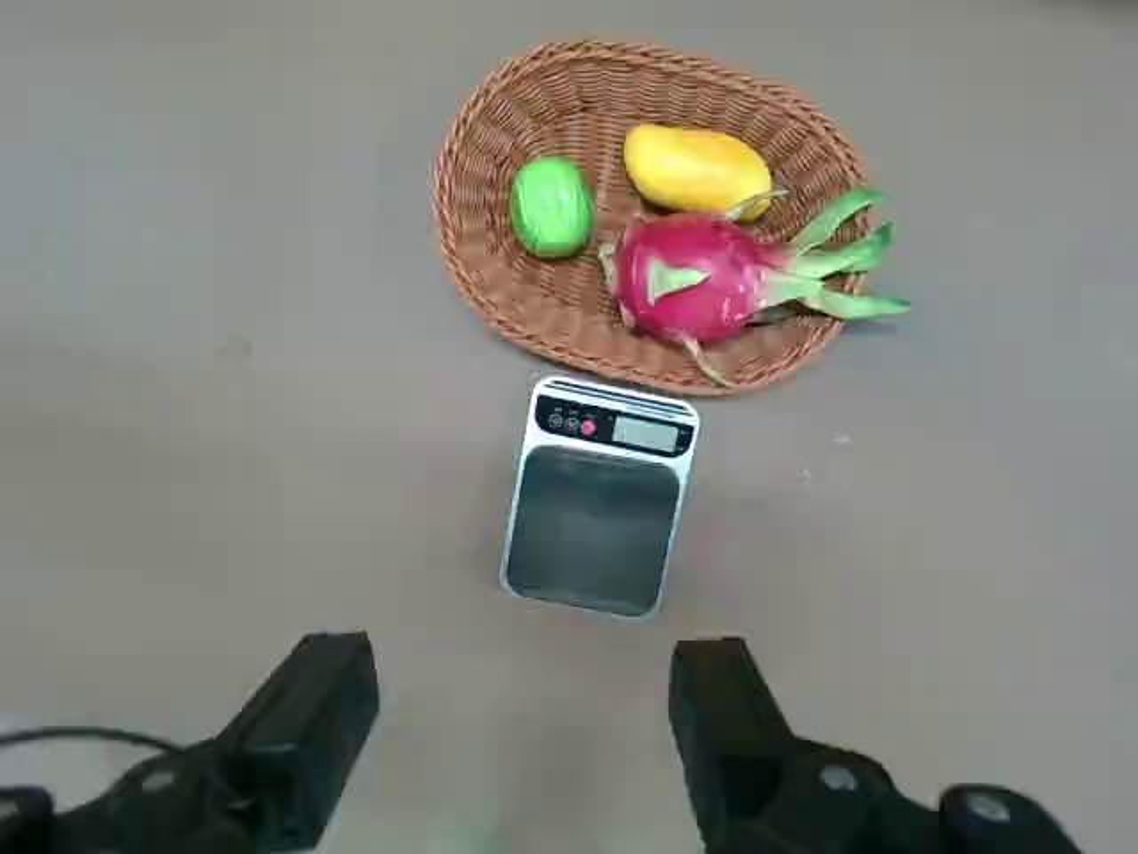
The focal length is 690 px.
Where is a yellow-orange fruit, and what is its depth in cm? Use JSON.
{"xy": [697, 166], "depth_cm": 52.4}
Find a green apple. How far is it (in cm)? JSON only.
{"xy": [550, 207], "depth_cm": 52.0}
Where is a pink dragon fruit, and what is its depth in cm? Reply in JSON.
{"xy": [692, 280], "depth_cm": 47.7}
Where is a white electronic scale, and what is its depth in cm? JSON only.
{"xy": [594, 507], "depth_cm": 61.2}
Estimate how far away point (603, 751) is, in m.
0.668
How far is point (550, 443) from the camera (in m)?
0.608
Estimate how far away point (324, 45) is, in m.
0.589
